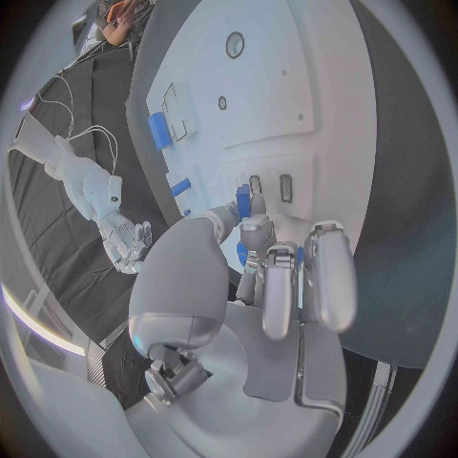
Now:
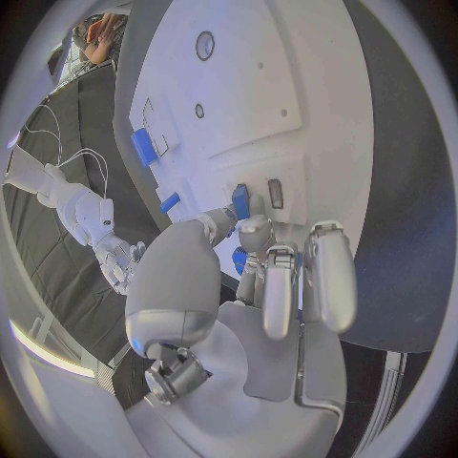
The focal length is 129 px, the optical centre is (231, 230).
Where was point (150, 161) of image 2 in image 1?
[164, 145]
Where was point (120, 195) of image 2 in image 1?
[127, 176]
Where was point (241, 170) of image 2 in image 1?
[256, 163]
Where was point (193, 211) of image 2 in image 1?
[202, 199]
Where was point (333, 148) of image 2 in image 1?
[340, 153]
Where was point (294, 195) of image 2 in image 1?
[302, 191]
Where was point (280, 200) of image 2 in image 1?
[289, 195]
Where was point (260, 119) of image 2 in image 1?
[279, 119]
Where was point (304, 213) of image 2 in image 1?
[310, 209]
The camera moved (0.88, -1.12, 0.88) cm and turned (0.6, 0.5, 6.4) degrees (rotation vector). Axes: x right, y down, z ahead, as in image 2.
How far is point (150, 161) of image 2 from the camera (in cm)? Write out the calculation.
Same point in image 1: (164, 145)
Lens distortion: too large to triangulate
Depth by eye ≈ 20.6 cm
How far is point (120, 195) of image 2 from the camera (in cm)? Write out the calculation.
Same point in image 1: (127, 176)
Lens distortion: too large to triangulate
Depth by eye ≈ 73.1 cm
